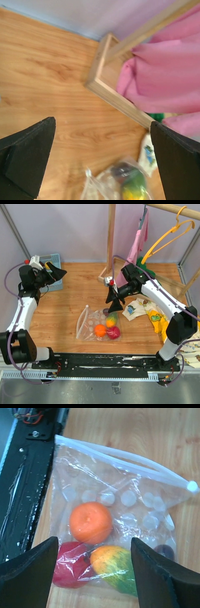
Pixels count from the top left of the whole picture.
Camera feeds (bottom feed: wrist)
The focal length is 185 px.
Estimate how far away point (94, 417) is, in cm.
41.8
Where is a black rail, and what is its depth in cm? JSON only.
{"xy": [22, 500], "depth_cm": 40.9}
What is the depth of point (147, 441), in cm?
37.9
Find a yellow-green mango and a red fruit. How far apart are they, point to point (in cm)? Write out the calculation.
Yellow-green mango: pixel (115, 568), depth ≈ 27.9 cm
Red fruit: pixel (70, 564), depth ≈ 28.7 cm
Difference across the image ≈ 7.0 cm
Depth difference = 28.7 - 27.9 = 0.8 cm
Distance = √(difference across the image² + depth difference²) = √(7.0² + 0.8²) = 7.0 cm
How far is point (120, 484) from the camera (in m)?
0.369
